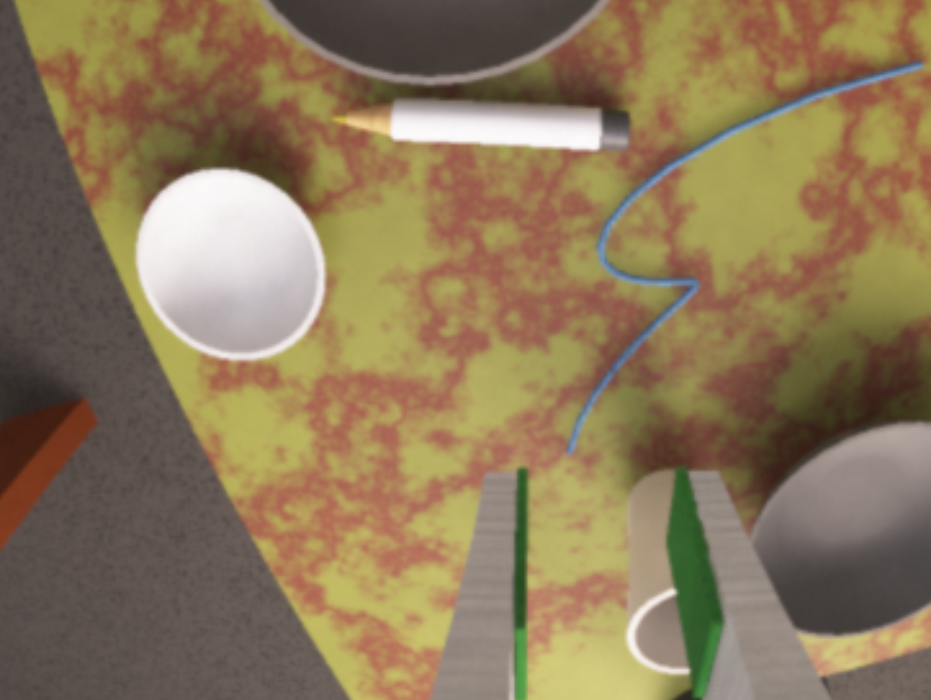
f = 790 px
1. Operator check: the marker at (495, 122) left or right of TCP? Answer in JSON.
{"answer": "left"}
2. how far to the bowl at (875, 526) from gripper tips in each direction
(in meters) Answer in JSON. Use signs: + is right and down and forward.
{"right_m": 0.21, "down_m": 0.24, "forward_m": 0.26}
3. If the hand keeps moving straight where it points, how far until the fingertips are level with the bowl at (230, 263) in meters? Answer in JSON.
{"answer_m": 0.27}
4. left/right distance from the fingertips to the bowl at (230, 263)
(in meters) Answer in JSON. Use signs: + is right.
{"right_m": -0.16}
5. In the left-right direction, how far is point (263, 217) from the fingers in meters? Answer in JSON. Count right as positive.
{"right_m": -0.14}
6. Approach-axis distance from fingertips to the marker at (495, 122), please. (in meters) Answer in JSON.
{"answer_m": 0.26}
